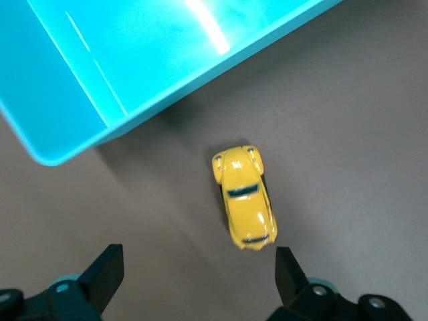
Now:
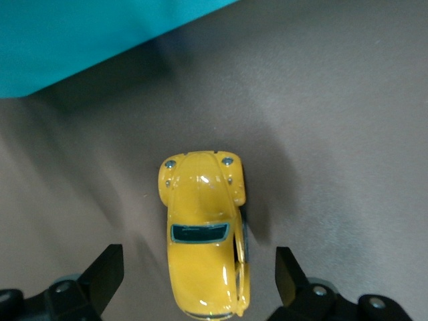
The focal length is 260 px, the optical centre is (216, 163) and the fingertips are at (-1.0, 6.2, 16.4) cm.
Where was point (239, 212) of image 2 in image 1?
[261, 179]
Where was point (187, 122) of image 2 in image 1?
[221, 133]
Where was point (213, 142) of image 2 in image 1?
[238, 142]
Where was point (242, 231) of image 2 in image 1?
[265, 189]
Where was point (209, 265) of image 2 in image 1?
[251, 207]
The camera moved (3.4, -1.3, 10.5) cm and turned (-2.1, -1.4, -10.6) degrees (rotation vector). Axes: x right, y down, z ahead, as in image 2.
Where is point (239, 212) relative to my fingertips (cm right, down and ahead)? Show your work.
Same point in image 1: (261, 179)
Lens distortion: small
With the camera's turn undone = (261, 179) rotated by (2.1, 1.4, 10.6) degrees = (265, 178)
Shift in y = 178 - 212 = -34 px
Pixels from centre = 178 - 163 = 15 px
Depth = (focal length * move down - pixels from centre * move ahead) / shift = (260 * (-1.3) - 15 * 10.5) / (-34) = (-338 - 157.5) / (-34) = -495.5 / (-34) = 14.6 cm
Right of the camera = (x - centre x) * depth / focal length = (239 - 216) * 14.6 / 260 = 1.3 cm
Down from the camera = (y - centre y) * depth / focal length = (212 - 163) * 14.6 / 260 = 2.8 cm
From the fingertips = (right, down, depth) - fingertips = (1.3, 2.8, 14.6) - (-1.0, 6.2, 16.4) = (2.3, -3.4, -1.8) cm
Between the fingers? no
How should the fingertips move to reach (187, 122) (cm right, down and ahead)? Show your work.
Same point in image 1: (221, 133)
Lens distortion: small
With the camera's turn undone = (221, 133) rotated by (2.1, 1.4, 10.6) degrees = (234, 125)
Shift in x = 234 - 187 = 47 px
Pixels from centre = 234 - 216 = 18 px
Depth = (focal length * move right - pixels from centre * move ahead) / shift = (260 * 3.4 - 18 * 10.5) / 47 = (884 - 189) / 47 = 695 / 47 = 14.8 cm
Right of the camera = (x - centre x) * depth / focal length = (187 - 216) * 14.8 / 260 = -1.7 cm
Down from the camera = (y - centre y) * depth / focal length = (122 - 163) * 14.8 / 260 = -2.3 cm
From the fingertips = (right, down, depth) - fingertips = (-1.7, -2.3, 14.8) - (-1.0, 6.2, 16.4) = (-0.7, -8.5, -1.6) cm
Between the fingers? no
